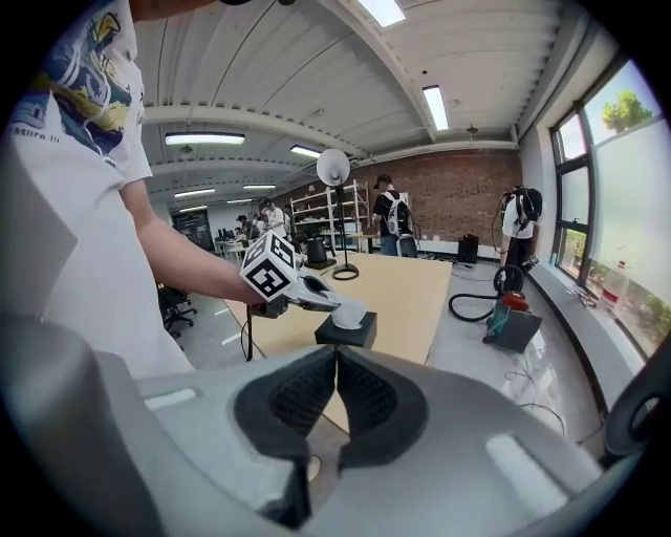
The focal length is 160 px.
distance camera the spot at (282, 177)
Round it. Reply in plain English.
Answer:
The depth of the spot at (282, 177) is 4.9 m.
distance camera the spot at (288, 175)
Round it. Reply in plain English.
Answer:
The depth of the spot at (288, 175) is 4.7 m.
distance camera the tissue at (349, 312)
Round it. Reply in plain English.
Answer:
The depth of the tissue at (349, 312) is 0.3 m.
